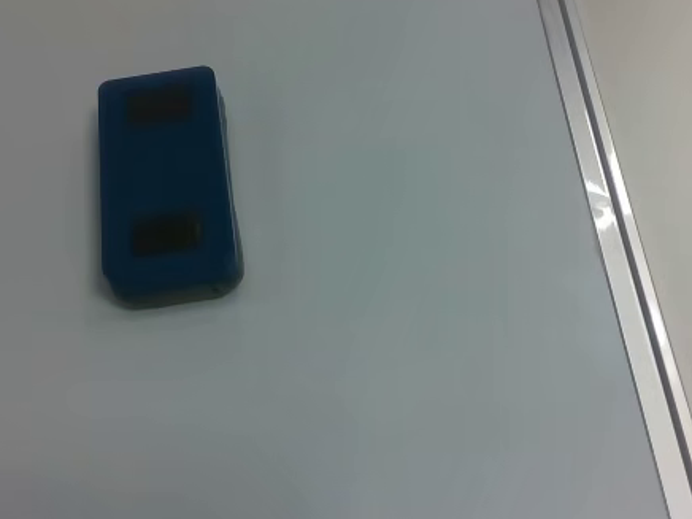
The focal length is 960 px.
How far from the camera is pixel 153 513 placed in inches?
14.02

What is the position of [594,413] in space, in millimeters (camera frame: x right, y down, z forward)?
(95, 59, 373)

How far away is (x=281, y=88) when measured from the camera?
1.563 ft

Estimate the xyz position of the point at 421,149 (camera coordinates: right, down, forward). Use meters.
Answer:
(0.035, -0.051, 0.450)

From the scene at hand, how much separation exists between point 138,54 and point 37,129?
0.066 m

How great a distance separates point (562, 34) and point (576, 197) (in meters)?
0.102

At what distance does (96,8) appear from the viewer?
514mm

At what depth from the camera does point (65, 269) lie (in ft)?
1.377

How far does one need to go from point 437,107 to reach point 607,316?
5.26 inches

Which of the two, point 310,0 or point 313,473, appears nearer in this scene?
point 313,473

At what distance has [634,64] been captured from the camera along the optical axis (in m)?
0.474

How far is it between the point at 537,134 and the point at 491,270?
81 millimetres

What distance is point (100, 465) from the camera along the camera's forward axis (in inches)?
14.46

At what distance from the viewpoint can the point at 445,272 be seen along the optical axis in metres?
0.411

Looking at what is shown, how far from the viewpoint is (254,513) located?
35.5cm

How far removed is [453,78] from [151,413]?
21.9 cm

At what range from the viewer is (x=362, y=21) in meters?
0.500

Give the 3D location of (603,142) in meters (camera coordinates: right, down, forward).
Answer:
(0.119, -0.054, 0.446)

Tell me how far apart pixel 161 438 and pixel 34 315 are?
8.3cm

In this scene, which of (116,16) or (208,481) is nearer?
(208,481)

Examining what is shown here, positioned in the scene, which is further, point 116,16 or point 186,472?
point 116,16
